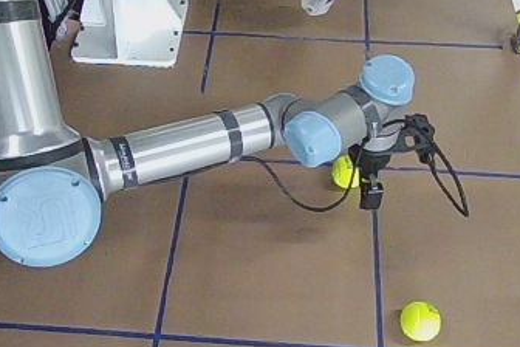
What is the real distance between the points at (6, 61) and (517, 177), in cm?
103.0
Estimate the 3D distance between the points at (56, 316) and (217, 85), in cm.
63.6
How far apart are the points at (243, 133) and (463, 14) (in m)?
0.94
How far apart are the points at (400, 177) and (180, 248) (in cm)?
48.8
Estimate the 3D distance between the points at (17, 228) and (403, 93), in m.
0.51
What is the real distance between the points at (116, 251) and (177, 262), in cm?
12.2
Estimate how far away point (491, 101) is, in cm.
134.4
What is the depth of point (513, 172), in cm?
122.7
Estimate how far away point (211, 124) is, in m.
0.84
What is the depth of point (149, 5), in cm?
139.2
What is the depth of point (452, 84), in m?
1.38
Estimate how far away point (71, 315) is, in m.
1.04
